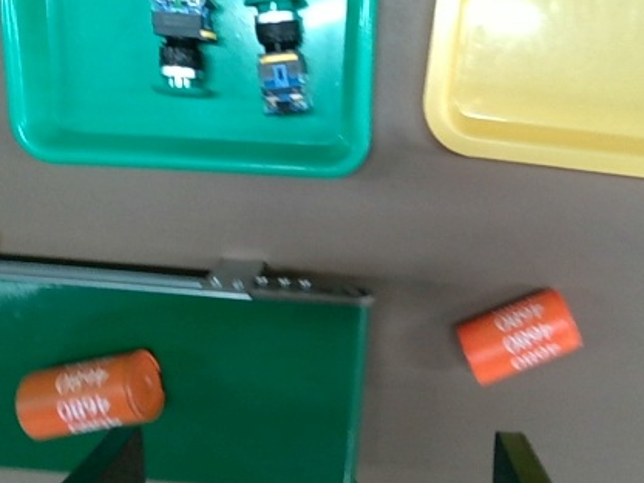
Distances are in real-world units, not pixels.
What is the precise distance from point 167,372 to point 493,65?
31.1 centimetres

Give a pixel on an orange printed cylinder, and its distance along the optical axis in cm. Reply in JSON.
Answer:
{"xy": [519, 337], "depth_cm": 42.5}

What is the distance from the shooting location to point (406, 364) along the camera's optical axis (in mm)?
476

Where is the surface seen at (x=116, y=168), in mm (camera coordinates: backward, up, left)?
(-456, 54, 153)

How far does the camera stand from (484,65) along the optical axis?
408 mm

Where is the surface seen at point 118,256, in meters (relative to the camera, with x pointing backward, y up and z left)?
(-0.475, -0.012, 0.157)

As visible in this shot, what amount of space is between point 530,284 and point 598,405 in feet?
0.394

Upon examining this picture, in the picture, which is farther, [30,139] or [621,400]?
[621,400]

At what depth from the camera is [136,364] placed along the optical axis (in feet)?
1.342

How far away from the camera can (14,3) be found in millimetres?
410

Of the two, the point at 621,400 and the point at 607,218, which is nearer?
the point at 607,218

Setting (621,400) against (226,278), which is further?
(621,400)

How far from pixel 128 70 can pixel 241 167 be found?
10.8 centimetres

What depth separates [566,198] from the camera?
0.427 m

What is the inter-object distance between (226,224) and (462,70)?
207 millimetres

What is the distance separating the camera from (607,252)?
0.434 metres

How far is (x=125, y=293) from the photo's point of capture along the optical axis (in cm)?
40.7

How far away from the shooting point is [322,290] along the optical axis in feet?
1.329
